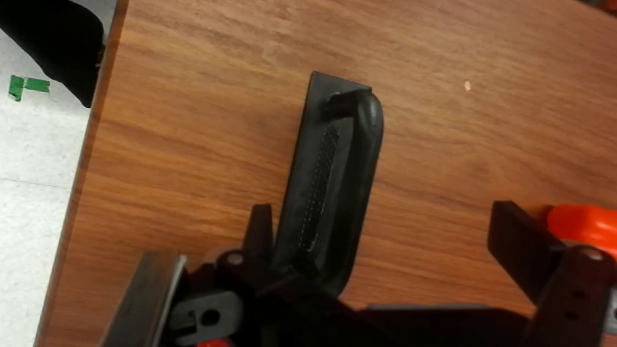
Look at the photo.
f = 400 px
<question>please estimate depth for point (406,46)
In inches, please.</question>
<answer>8.7 in</answer>
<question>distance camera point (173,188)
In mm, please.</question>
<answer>199 mm</answer>
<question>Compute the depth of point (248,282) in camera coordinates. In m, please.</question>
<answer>0.104 m</answer>
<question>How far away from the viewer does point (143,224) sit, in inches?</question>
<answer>7.8 in</answer>
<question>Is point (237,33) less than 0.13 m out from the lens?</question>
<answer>No</answer>
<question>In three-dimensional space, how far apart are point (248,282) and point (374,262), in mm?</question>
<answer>140 mm</answer>
